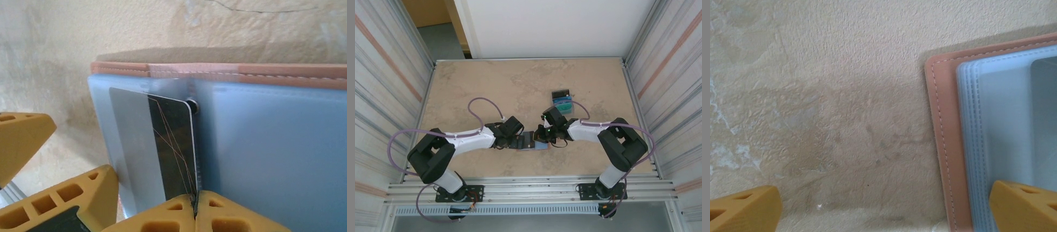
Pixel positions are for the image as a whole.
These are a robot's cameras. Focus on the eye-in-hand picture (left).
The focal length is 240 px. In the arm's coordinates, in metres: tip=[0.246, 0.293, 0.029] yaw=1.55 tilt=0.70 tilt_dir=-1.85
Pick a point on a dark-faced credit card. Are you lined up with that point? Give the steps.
Dark-faced credit card: at (163, 149)
Where the gripper would land if it went straight down: (215, 190)
Error right in the picture ≈ -0.023 m
Error up in the picture ≈ 0.015 m
Picture right, in the arm's axes = (cos(yaw), sin(yaw)) = (cos(1.55), sin(1.55)) = (0.021, 1.000)
Picture up, in the arm's axes = (-sin(yaw), cos(yaw)) = (-1.000, 0.021)
Move = error right * picture right + error up * picture up = -0.023 * (0.021, 1.000) + 0.015 * (-1.000, 0.021) = (-0.015, -0.023) m
New position = tip + move = (0.246, 0.293) + (-0.015, -0.023) = (0.231, 0.270) m
Length of the move = sqrt((-0.015)^2 + (-0.023)^2) = 0.027 m
Lined up (within 0.02 m)? 0.027 >= 0.02, so no
